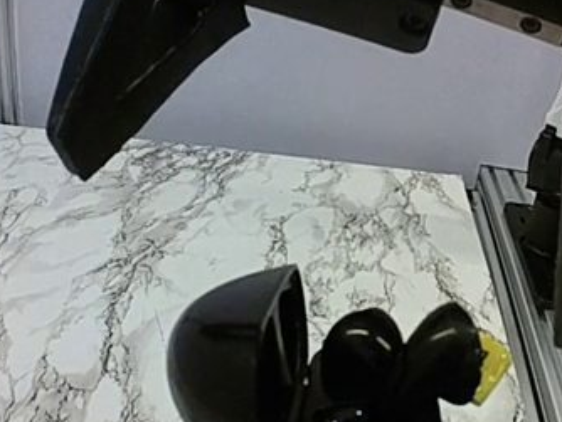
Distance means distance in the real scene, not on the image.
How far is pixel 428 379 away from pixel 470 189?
2.431ft

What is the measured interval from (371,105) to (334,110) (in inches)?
1.98

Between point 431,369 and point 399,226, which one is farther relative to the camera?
point 399,226

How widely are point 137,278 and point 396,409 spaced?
1.463 ft

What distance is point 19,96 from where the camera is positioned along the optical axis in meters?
0.83

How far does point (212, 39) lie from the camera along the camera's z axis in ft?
0.43

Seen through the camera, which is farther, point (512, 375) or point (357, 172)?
point (357, 172)

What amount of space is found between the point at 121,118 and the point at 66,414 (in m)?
0.32

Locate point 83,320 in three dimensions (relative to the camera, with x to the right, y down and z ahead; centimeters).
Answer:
(-16.2, 8.9, 44.2)

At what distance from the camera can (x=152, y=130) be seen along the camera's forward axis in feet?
2.67

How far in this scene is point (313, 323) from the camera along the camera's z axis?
1.496 ft

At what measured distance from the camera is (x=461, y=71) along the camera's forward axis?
2.304 feet

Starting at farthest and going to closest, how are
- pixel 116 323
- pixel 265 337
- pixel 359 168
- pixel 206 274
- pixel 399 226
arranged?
pixel 359 168, pixel 399 226, pixel 206 274, pixel 116 323, pixel 265 337

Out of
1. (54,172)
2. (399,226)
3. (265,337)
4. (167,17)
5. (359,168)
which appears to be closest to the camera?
(265,337)

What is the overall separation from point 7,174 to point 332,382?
66.6cm

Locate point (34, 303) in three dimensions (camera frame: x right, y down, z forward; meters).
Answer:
(-0.212, 0.080, 0.454)

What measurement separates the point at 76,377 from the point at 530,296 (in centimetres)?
40.2

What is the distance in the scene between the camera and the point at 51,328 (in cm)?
42.9

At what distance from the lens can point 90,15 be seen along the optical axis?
8.7 centimetres

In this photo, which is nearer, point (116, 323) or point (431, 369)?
point (431, 369)

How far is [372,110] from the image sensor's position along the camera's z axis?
745 mm

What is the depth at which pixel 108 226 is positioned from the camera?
1.856ft

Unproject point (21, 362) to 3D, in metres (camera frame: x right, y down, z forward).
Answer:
(-0.199, 0.115, 0.394)
